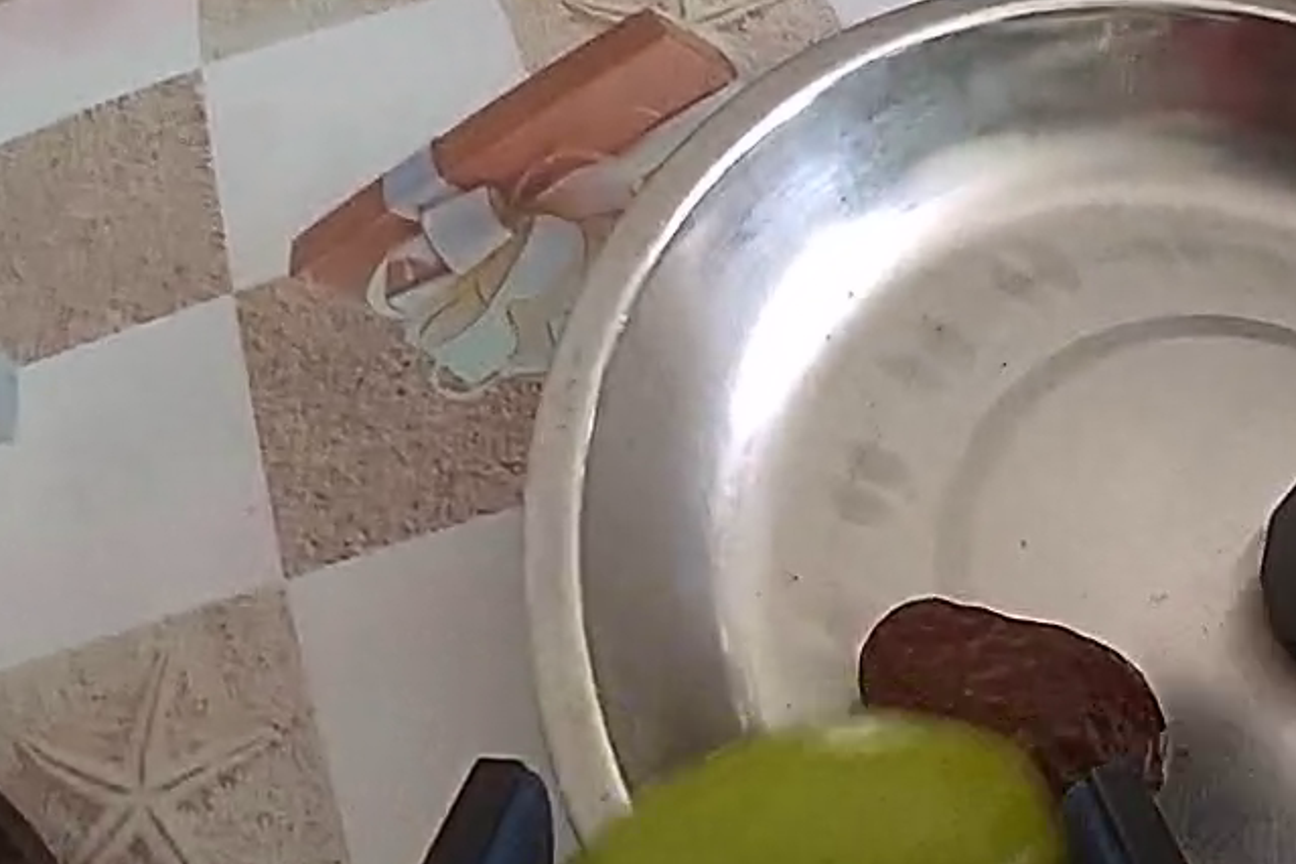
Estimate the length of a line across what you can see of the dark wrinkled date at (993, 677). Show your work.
Real span ≈ 4.2 cm
Opposite edges: (874, 625), (1161, 752)
Span in the image = √((1161 − 874)² + (752 − 625)²) = 314 px
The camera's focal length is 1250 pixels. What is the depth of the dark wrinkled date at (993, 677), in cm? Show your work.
Distance = focal length × real span / span in the image = 1250 × 4.2 / 314 = 16.7 cm
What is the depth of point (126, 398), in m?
0.200
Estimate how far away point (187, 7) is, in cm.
24.6
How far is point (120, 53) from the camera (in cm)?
23.8
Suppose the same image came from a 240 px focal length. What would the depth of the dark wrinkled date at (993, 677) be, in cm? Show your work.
Distance = focal length × real span / span in the image = 240 × 4.2 / 314 = 3.2 cm
